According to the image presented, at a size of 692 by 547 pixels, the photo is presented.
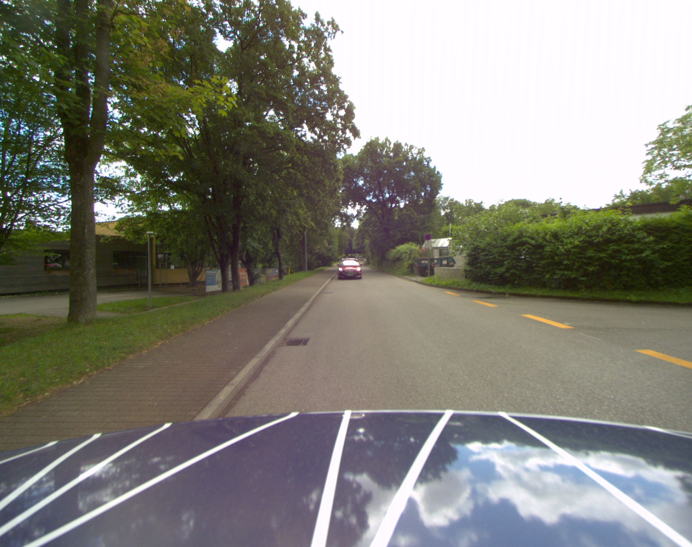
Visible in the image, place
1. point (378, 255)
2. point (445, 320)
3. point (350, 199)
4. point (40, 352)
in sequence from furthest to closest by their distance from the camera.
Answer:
point (378, 255)
point (350, 199)
point (445, 320)
point (40, 352)

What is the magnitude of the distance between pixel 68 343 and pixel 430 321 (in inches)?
297

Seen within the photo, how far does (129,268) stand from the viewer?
956 inches

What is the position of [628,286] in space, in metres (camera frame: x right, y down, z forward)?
(9.24, 0.42, 9.73)

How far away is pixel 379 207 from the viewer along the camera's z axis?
49.6 metres

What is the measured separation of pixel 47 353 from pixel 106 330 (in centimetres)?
146

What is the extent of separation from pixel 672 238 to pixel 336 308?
35.6 ft

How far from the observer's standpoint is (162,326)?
22.2 ft

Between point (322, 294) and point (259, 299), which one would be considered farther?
point (322, 294)

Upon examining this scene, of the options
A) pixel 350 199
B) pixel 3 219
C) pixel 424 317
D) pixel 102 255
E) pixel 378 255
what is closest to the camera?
pixel 424 317

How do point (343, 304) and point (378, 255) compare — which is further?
point (378, 255)

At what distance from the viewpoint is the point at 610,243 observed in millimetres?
9765

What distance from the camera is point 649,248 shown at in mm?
9380

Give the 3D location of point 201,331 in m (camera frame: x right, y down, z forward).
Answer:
(-3.17, 1.27, 6.70)

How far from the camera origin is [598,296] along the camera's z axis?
32.8 feet

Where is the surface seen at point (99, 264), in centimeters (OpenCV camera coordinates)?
(-1812, -67, 2226)

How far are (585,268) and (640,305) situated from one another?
1768mm

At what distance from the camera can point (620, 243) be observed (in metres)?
9.64

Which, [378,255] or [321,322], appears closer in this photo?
[321,322]

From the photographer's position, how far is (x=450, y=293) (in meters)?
13.4

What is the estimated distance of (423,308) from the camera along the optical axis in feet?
31.7

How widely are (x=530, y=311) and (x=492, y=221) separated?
5393mm

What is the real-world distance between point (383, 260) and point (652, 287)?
34.8 m
